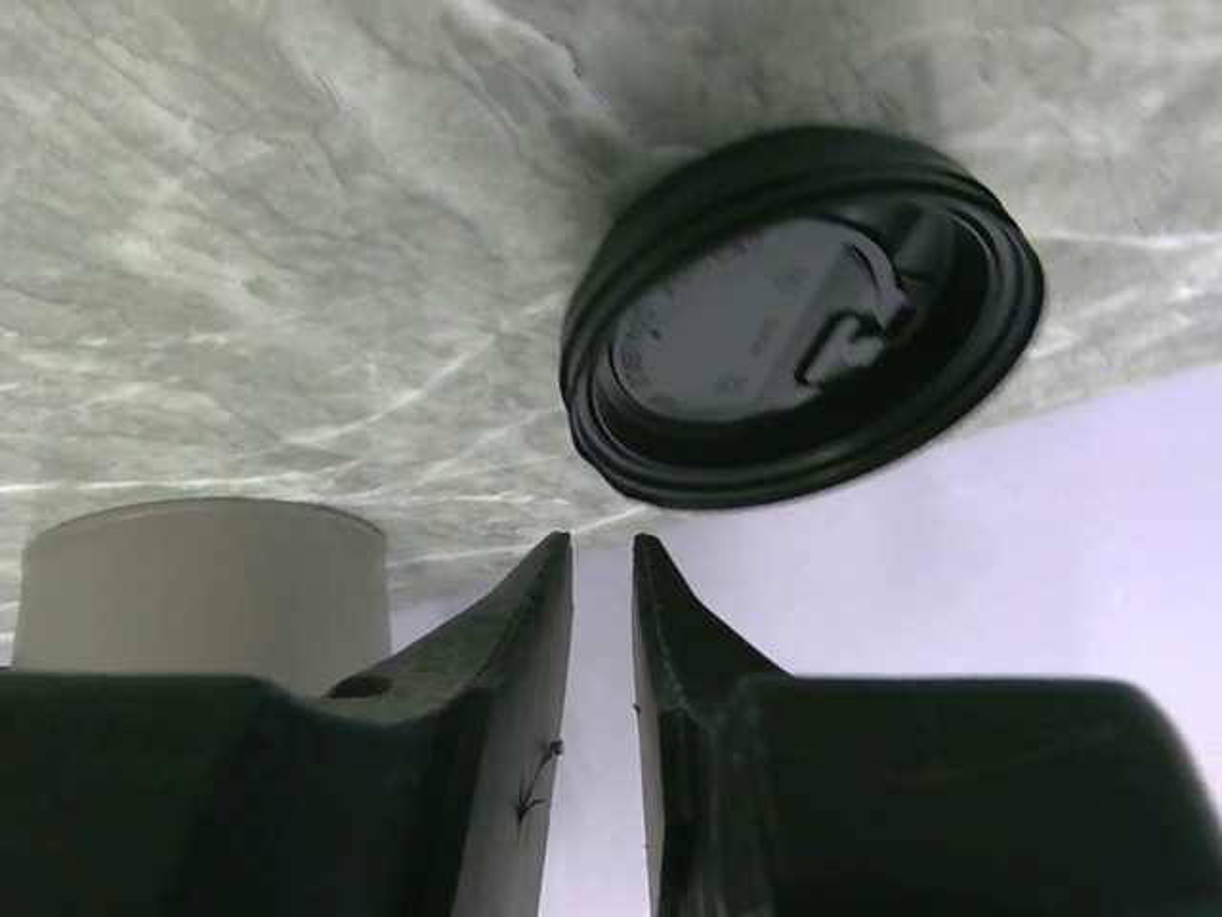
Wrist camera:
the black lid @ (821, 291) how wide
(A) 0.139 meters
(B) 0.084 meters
B
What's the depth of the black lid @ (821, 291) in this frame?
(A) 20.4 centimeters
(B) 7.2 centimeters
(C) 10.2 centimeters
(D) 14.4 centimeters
D
